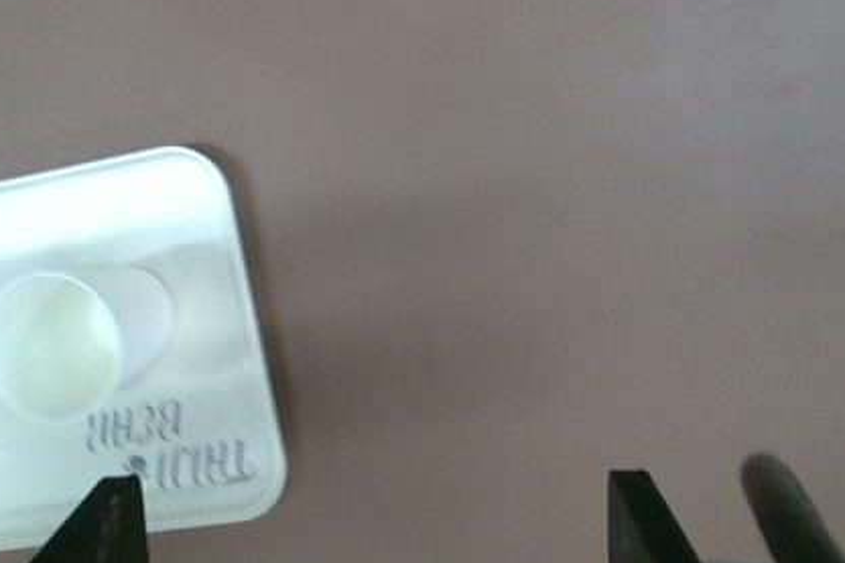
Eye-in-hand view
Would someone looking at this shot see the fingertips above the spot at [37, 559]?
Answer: Yes.
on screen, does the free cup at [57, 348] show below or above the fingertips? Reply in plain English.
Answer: In the 2D image, the free cup at [57, 348] is above the fingertips.
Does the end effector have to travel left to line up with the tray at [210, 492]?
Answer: yes
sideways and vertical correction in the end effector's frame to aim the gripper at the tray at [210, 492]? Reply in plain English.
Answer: The in-plane displacement from the gripper axis to the tray at [210, 492] amounts to 11.6 centimeters left and 15.0 centimeters down.
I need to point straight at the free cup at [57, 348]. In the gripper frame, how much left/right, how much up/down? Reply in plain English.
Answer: Aligning the claw with the free cup at [57, 348] in the tool frame takes 19.1 centimeters left and 5.4 centimeters down.
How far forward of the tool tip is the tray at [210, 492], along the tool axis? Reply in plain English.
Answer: Ignoring sideways offset, the tray at [210, 492] is ahead of the fingertips along the gripper's axis by 28.8 centimeters.
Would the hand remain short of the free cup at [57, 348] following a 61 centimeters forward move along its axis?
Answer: no
